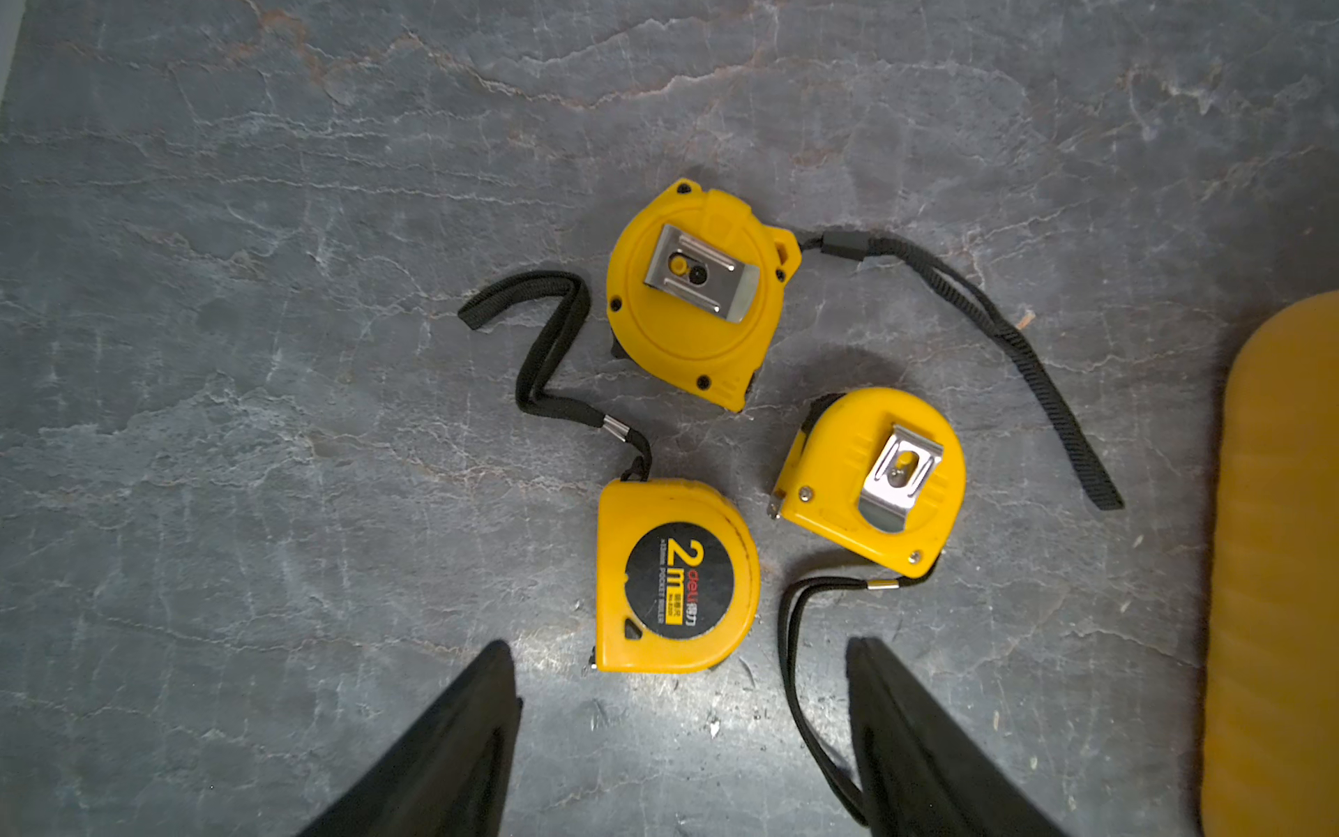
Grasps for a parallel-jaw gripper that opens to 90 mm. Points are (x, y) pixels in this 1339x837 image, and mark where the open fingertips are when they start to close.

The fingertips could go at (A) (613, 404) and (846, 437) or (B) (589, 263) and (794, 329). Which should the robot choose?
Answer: B

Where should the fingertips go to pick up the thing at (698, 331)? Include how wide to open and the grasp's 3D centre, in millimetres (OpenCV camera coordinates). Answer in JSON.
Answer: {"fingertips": [[590, 249], [794, 345]], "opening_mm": 80, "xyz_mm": [6, -37, 169]}

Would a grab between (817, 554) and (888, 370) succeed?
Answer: Yes

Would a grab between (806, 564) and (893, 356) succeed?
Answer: Yes

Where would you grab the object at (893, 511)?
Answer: [[766, 426], [964, 510]]

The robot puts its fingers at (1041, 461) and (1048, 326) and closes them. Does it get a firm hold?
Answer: No

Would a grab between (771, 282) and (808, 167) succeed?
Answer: No

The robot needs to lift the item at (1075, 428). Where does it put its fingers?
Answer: [[905, 354], [981, 220]]

